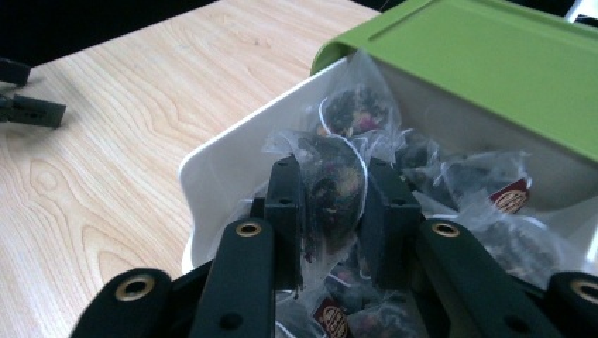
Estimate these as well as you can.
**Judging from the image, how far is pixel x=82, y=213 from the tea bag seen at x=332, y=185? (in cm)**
23.0

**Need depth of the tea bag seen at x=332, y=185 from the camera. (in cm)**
9.5

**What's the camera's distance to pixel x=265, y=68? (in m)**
0.371

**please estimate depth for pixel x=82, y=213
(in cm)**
23.7

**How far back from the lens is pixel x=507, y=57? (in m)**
0.164

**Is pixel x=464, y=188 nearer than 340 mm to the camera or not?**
Yes

